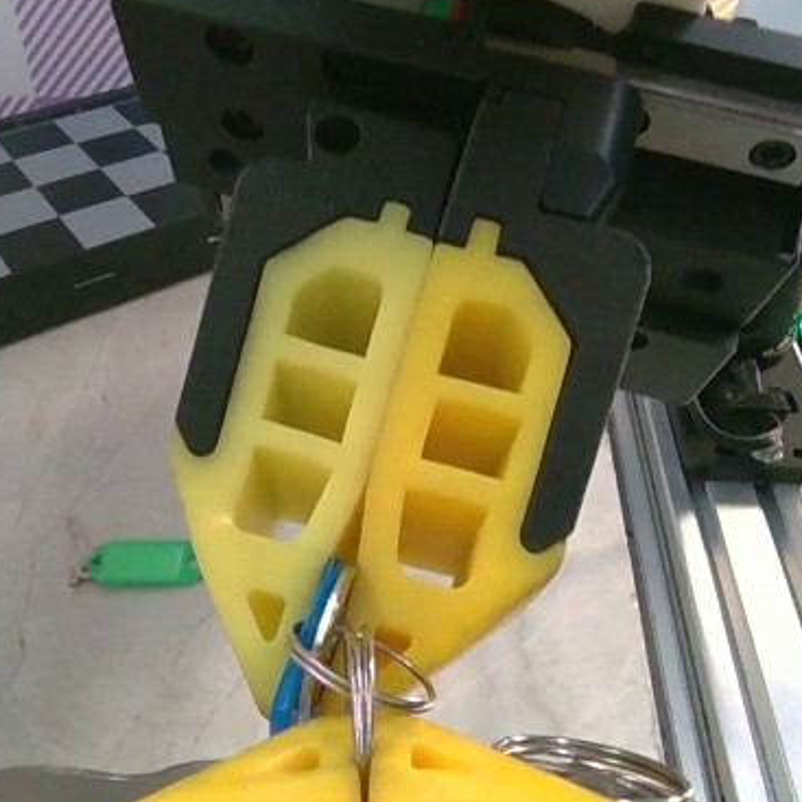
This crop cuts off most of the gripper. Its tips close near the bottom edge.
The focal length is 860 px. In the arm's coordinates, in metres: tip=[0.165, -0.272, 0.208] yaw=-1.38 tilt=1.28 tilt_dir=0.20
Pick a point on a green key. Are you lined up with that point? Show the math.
Green key: at (121, 564)
Where the gripper would land if it went straight down: below the image
Gap right in the image ≈ -0.101 m
Gap up in the image ≈ 0.175 m
Image right, in the arm's axes = (cos(yaw), sin(yaw)) = (cos(-1.38), sin(-1.38)) = (0.190, -0.982)
Image up, in the arm's axes = (-sin(yaw), cos(yaw)) = (0.982, 0.190)
Move = gap right * image right + gap up * image up = -0.101 * (0.190, -0.982) + 0.175 * (0.982, 0.190) = (0.153, 0.132) m
Target = tip + move = (0.165, -0.272) + (0.153, 0.132) = (0.318, -0.140) m
Distance to move = sqrt(0.153^2 + 0.132^2) = 0.202 m
Lined up (within 0.02 m)? 0.202 >= 0.02, so no
